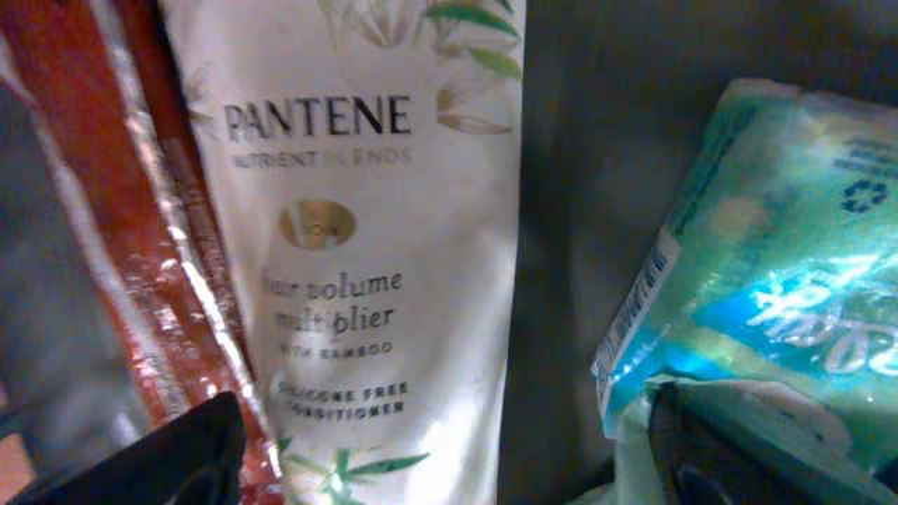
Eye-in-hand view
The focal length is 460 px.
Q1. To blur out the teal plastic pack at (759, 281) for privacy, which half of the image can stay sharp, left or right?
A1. left

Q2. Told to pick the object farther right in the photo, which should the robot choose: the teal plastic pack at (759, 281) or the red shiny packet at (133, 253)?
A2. the teal plastic pack

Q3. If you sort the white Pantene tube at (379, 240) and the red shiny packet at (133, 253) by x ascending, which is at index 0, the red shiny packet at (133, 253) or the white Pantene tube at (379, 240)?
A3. the red shiny packet

